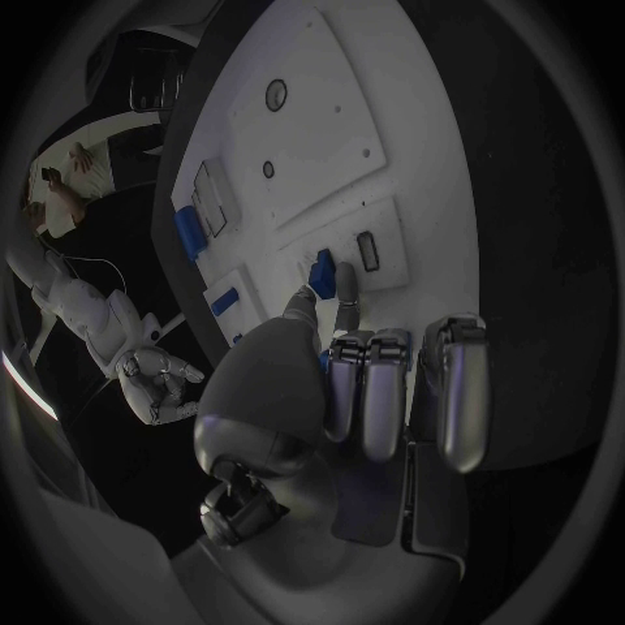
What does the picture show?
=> A robotic hand holding a blue block over white boards with cut-out holes on a table.
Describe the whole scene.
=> A dark robotic hand reaches over a white table and pinches a blue block above a white board with a slot. Other white boards with holes and more blue pieces lie on the table. At the left, another robot arm and hand are visible, with a person in a light shirt behind.
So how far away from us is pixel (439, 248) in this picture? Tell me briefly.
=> The camera is 0.101 metres from pixel (439, 248).
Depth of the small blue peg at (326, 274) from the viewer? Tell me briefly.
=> It's 0.134 metres away.
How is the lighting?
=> Dim, with dark edges
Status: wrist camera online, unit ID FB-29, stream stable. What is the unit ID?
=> FB-29
